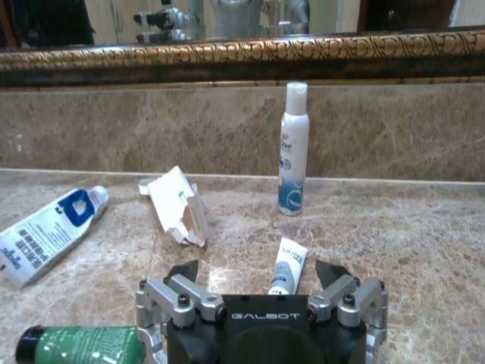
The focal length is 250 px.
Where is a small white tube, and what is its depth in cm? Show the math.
Pixel: (289, 265)
Edges: (275, 265), (301, 272)
Size in pixels = sqrt((301 - 275)**2 + (272 - 265)**2) = 27 px
Real size ~ 3.0 cm
Depth = focal length * real size / size in pixels = 250 * 3.0 / 27 = 27.8 cm
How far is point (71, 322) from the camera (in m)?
0.244
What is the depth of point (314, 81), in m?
0.400
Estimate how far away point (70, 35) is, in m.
1.349
